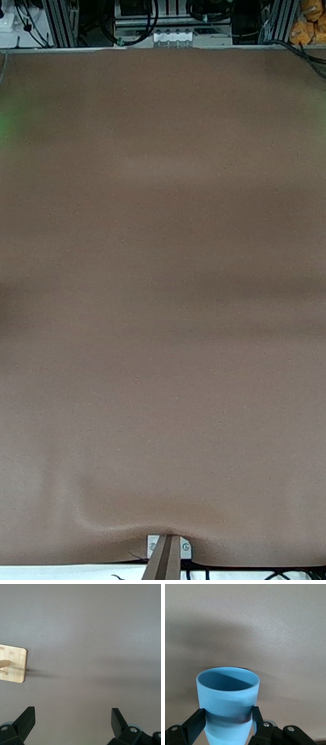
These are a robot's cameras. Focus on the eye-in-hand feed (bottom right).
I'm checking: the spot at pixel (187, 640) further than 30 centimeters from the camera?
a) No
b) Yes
a) No
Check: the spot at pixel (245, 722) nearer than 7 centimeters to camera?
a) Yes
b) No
b) No
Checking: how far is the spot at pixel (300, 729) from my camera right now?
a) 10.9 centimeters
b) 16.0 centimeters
a) 10.9 centimeters
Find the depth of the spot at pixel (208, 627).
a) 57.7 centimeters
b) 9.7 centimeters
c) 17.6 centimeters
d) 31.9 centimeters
c) 17.6 centimeters
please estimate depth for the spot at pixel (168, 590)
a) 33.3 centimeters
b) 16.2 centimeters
b) 16.2 centimeters
